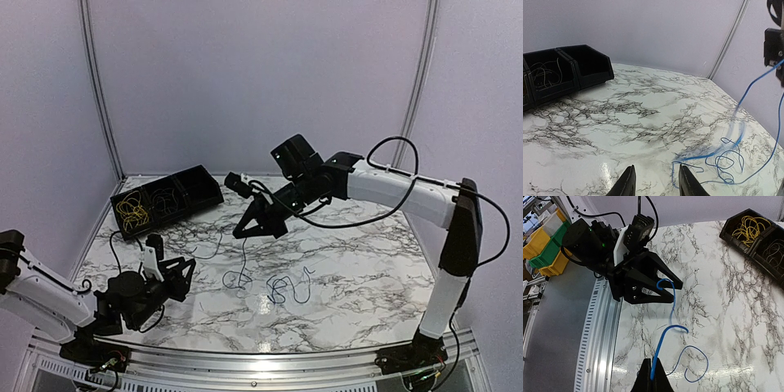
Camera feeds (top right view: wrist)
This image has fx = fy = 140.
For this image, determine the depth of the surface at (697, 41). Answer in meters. Roughly 0.701 m.
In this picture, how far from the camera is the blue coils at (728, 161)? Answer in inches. Depth: 11.5 in.
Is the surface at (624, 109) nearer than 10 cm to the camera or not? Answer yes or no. No
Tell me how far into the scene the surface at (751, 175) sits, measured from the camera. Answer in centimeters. I'd say 27.1 cm.
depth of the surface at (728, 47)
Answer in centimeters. Approximately 79.0 cm.
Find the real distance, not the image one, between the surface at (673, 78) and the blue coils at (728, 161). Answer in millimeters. approx 440 mm
